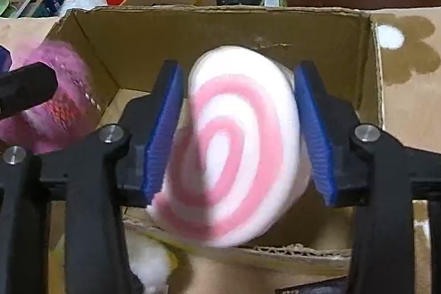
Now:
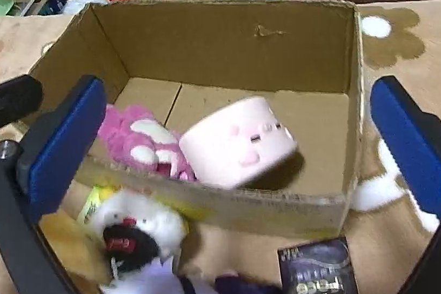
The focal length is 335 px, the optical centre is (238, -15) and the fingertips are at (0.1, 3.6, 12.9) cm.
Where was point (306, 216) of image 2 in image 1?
[313, 265]
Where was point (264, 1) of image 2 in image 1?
[266, 10]
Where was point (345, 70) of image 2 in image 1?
[356, 85]
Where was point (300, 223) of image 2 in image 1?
[305, 267]
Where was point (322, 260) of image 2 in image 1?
out of view
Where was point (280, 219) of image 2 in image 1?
[282, 263]
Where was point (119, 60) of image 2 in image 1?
[106, 70]
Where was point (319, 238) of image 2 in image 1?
[324, 276]
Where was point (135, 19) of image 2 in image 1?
[122, 27]
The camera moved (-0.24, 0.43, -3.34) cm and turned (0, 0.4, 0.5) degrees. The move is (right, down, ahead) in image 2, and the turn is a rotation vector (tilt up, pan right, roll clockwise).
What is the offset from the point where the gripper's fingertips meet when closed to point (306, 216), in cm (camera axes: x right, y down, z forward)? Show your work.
Same point in image 1: (313, 265)
Lens distortion: too large to triangulate
Estimated depth ≈ 14.2 cm
Right of the camera ≈ 3.6 cm
Down from the camera ≈ 12.1 cm
From the fingertips = (right, down, depth) - fingertips = (3.6, 12.1, 14.2) - (0.1, 3.6, 12.9) = (3.5, 8.5, 1.3) cm
If I closed now, would that point be between the fingertips? no
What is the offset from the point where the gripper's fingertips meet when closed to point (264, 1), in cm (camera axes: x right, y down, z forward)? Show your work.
Same point in image 1: (266, 10)
Lens distortion: small
With the camera's turn undone = (266, 10) rotated by (0, -0.4, -0.5) degrees = (264, 10)
Disparity in y = 10 - 1 = 9 px, too small to triangulate
Estimated depth ≈ 24.9 cm
Right of the camera = (x - centre x) * depth / focal length = (264 - 238) * 24.9 / 335 = 1.9 cm
Down from the camera = (y - centre y) * depth / focal length = (1 - (-15)) * 24.9 / 335 = 1.2 cm
From the fingertips = (right, down, depth) - fingertips = (1.9, 1.2, 24.9) - (0.1, 3.6, 12.9) = (1.8, -2.4, 12.0) cm
If I closed now, would that point be between the fingertips? no
